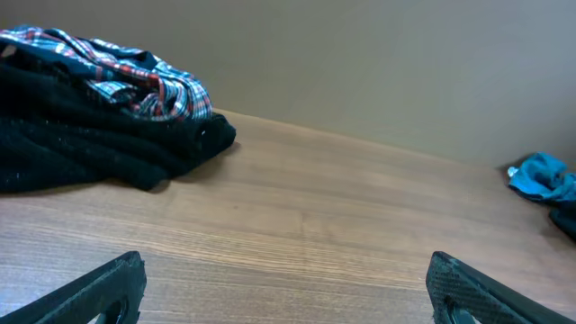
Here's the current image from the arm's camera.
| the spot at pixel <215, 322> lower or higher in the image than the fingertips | lower |
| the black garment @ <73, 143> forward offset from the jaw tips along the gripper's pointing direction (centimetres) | 22.2 |
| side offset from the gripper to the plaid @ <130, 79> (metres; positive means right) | -0.194 |
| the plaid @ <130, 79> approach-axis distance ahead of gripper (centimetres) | 29.4 |
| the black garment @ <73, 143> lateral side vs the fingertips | left |
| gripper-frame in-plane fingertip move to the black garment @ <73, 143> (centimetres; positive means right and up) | [-23.5, -4.8] |
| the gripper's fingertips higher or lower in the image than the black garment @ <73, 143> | lower |
